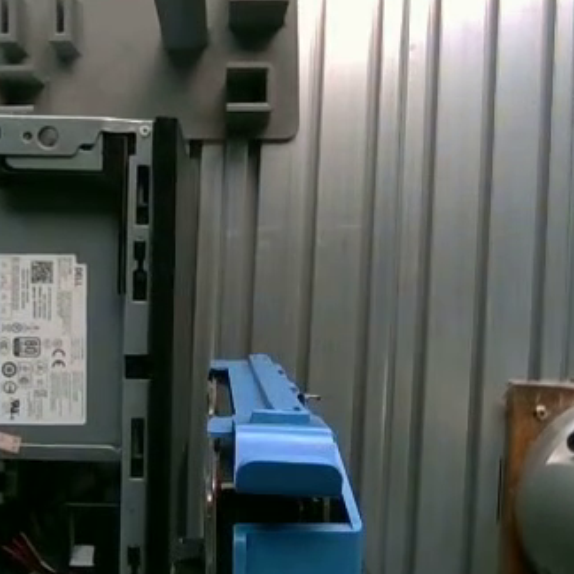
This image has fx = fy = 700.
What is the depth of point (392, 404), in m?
0.477
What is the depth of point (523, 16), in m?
0.481
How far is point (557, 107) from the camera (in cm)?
48.0
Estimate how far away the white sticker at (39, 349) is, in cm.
31.9
